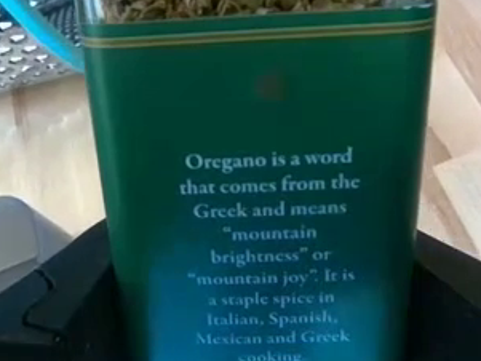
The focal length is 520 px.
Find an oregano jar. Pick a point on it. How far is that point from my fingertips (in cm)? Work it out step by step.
Where the fingertips would meet: pixel (252, 227), depth ≈ 11.0 cm
Oregano jar: pixel (258, 119), depth ≈ 6.4 cm
Forward = object depth - fingertip depth = 6.4 - 11.0 = -4.6 cm
Right of the fingertips ≈ -0.4 cm
Down from the fingertips ≈ -2.1 cm
Straight-line distance = √(forward² + right² + down²) = √((-4.6)² + (-0.4)² + (-2.1)²) = 5.1 cm
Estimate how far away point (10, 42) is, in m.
0.336
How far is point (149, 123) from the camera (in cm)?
6.5
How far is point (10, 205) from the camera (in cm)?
28.6
